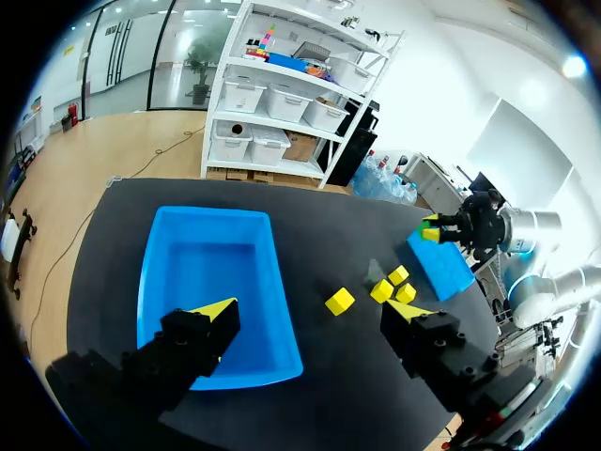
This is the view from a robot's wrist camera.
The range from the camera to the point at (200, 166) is 1.4 m.
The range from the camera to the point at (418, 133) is 2.1 m.
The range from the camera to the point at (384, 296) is 0.3 m.
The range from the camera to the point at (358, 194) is 2.0 m.
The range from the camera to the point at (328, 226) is 0.4 m.
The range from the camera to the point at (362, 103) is 1.3 m.
